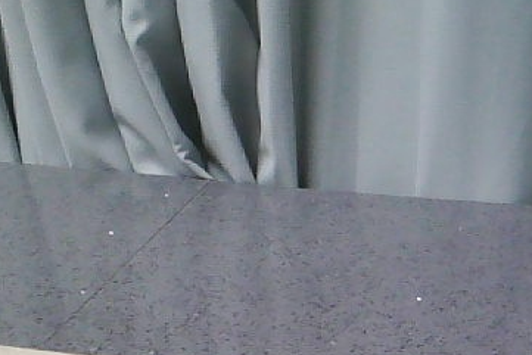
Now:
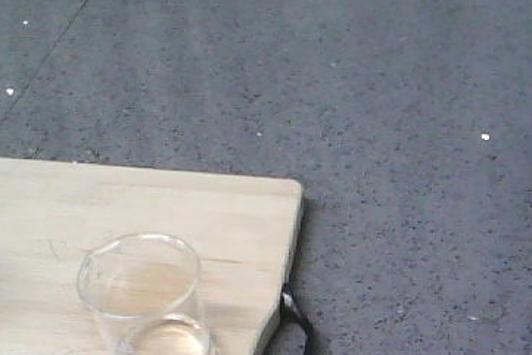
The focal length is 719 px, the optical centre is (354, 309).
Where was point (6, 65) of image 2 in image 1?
[84, 268]
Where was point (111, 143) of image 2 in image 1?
[176, 345]
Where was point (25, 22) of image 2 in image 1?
[111, 233]
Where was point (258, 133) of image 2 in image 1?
[332, 342]
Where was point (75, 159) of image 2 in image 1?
out of view
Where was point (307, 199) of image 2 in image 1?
out of view
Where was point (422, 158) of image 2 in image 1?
out of view
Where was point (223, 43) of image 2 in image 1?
[301, 257]
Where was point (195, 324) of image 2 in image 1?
out of view
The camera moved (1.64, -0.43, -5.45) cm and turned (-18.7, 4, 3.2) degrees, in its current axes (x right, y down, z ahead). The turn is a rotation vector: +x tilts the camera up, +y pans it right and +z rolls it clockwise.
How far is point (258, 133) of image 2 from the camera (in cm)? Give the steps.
Same point in image 1: (332, 342)
Lens distortion: small
Corrected for the turn = (332, 342) rotated by (18.7, -4, -3.2) degrees = (274, 104)
Disparity in y = 104 - 133 = -29 px
Pixels from centre = 104 - 309 = -205 px
Depth = (focal length * move down - pixels from centre * move ahead) / disparity = (719 * (-0.43) - (-205) * (-5.45)) / (-29) = (-309.17 - 1117.25) / (-29) = -1426.42 / (-29) = 49.2 cm
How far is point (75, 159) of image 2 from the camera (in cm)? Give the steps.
Same point in image 1: out of view, so can't triangulate
Depth by eye: about 46.7 cm
